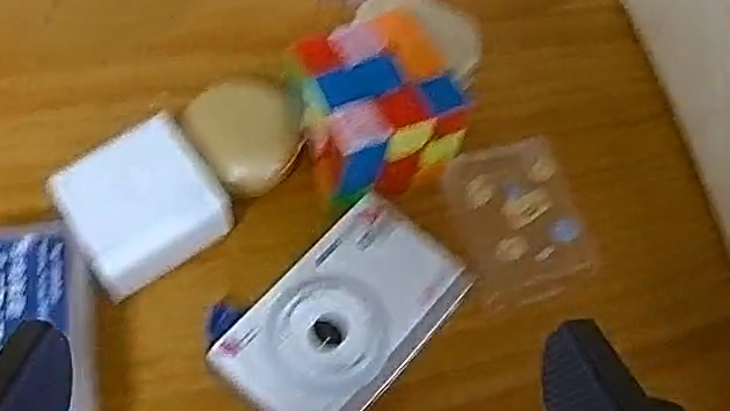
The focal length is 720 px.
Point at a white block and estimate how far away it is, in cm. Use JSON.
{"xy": [138, 206], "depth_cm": 26.6}
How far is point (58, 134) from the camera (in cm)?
31.9
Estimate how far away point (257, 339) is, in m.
0.249
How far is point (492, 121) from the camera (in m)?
0.327
